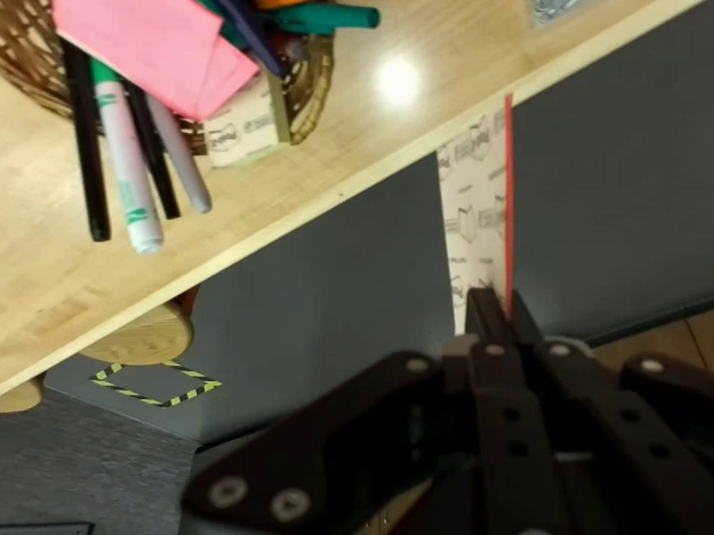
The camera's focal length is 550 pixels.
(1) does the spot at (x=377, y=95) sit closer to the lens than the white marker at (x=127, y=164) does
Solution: Nope
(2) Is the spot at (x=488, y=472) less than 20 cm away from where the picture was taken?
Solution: Yep
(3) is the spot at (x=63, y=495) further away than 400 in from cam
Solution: Nope
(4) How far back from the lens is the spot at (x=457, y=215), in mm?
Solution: 184
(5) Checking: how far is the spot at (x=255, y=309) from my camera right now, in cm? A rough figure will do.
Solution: 245
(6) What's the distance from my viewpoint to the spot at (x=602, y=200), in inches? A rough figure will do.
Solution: 72
